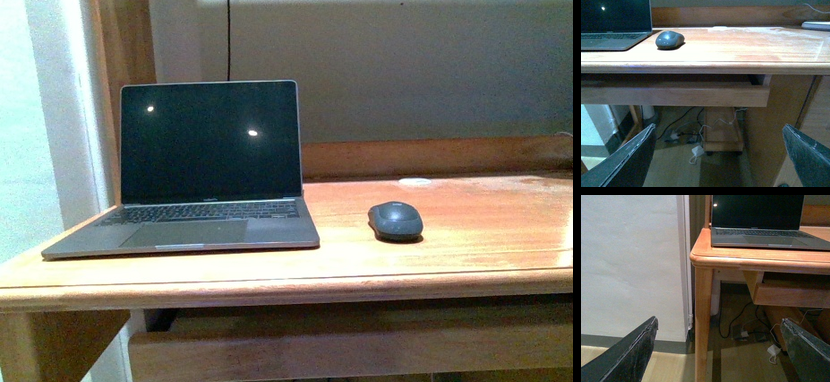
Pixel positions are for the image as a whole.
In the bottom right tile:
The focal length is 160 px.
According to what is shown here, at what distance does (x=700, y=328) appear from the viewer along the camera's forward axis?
433 millimetres

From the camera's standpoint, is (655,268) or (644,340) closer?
(644,340)

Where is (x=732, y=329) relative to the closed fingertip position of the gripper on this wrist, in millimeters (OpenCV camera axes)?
(187, 266, 1034)

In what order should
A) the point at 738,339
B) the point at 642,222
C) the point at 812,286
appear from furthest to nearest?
the point at 738,339, the point at 642,222, the point at 812,286

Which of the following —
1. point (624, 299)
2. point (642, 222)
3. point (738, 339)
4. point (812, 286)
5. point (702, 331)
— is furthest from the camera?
point (738, 339)

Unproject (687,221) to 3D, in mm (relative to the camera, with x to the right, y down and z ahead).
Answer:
(-73, -284, 633)

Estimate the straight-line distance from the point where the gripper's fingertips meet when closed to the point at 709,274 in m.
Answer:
0.249

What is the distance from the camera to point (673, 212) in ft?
1.833

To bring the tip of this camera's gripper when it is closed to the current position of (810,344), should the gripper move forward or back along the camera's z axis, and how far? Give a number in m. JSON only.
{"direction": "back", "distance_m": 0.026}

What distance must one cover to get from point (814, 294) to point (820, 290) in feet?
0.047

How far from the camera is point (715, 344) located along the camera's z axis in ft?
3.353

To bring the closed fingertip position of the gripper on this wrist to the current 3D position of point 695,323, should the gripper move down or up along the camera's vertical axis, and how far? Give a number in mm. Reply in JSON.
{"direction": "down", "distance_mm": 70}

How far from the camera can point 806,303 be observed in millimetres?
336

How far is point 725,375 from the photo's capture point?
844 millimetres

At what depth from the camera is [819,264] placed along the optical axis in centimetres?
29.7

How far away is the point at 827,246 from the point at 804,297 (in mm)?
140

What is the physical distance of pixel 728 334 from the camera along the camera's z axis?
1.102 meters

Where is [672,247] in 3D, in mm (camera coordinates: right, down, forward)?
(-130, -173, 625)

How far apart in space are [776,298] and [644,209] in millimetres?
531

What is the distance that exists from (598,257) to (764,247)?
656 mm

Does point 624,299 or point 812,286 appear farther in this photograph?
point 624,299

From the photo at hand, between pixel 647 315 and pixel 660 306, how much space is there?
4.02 inches

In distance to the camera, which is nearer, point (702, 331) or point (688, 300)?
point (702, 331)

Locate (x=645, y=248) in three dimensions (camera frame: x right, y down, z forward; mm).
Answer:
(-243, -169, 626)

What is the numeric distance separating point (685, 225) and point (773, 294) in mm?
469

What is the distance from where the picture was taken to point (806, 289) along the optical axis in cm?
32.3

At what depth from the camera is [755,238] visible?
16.13 inches
